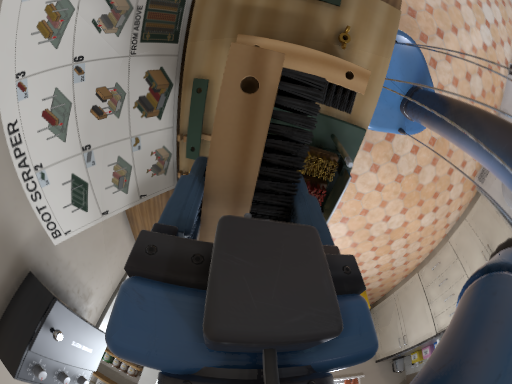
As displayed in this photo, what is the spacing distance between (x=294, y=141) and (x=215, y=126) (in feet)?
0.169

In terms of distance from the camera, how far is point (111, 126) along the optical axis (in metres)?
0.236

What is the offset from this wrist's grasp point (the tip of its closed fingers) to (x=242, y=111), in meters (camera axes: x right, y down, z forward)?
(-0.001, -0.032, -0.059)

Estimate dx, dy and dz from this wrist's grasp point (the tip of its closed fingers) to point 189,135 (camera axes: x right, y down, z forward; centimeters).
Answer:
(-10.9, -8.8, 16.2)

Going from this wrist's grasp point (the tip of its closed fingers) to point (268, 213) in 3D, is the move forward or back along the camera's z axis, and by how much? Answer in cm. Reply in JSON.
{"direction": "back", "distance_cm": 2.8}

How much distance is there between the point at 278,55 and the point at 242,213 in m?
0.096

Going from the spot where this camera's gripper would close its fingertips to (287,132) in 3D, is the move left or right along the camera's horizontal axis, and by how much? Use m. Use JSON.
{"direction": "right", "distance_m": 0.025}

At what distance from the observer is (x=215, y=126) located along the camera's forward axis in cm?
10.1

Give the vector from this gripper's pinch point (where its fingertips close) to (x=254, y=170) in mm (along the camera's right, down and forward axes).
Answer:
(6, -2, -45)

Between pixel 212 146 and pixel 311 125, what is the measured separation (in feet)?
0.192

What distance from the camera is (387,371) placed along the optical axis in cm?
138.5

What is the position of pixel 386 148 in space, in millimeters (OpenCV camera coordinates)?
(875, -292, 1099)

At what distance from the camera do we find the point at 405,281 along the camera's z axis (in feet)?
5.991

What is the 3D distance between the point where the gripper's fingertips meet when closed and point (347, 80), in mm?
153

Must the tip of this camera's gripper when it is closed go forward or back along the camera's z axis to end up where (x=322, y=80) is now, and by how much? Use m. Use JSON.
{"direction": "back", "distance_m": 0.060}

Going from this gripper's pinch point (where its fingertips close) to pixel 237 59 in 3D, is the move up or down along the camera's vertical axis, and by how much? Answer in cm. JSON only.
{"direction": "up", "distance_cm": 5.9}

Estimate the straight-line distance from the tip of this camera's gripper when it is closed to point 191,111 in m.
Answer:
0.213

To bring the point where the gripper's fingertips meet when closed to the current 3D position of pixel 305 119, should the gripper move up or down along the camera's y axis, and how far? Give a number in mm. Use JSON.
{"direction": "up", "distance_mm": 31}

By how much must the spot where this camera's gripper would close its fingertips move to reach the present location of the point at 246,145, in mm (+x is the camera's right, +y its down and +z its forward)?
(1, -15, -51)

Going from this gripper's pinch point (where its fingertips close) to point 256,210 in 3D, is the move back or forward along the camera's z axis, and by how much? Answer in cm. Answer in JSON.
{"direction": "back", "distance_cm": 2.9}
